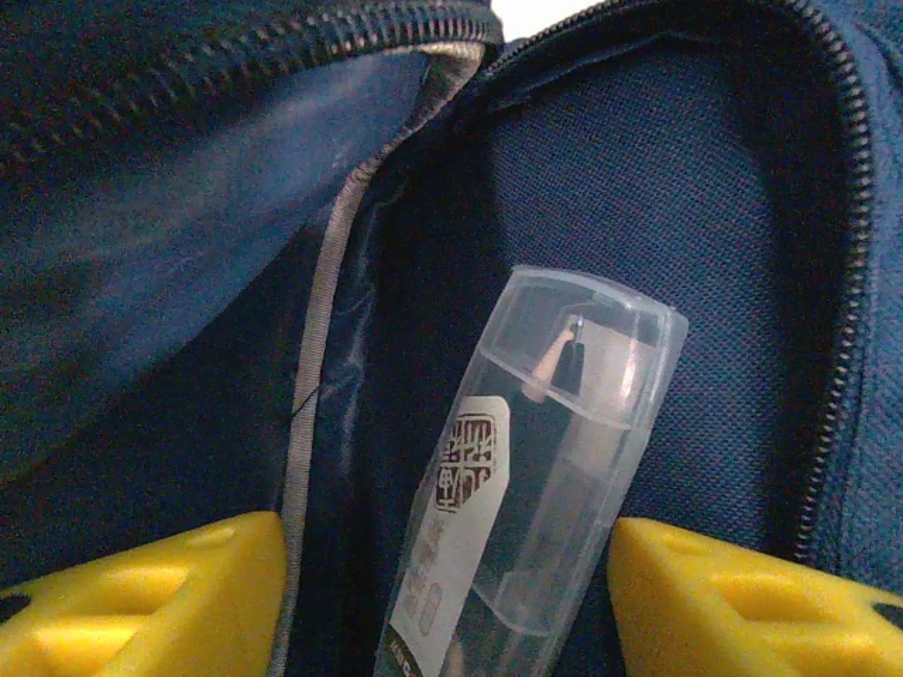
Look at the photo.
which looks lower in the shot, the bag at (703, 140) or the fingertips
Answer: The fingertips.
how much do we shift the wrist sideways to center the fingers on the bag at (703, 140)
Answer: 4.6 cm to the right.
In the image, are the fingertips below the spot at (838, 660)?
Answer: No.
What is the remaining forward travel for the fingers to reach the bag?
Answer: 3.7 cm.
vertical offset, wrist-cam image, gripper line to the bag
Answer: 6.1 cm up.
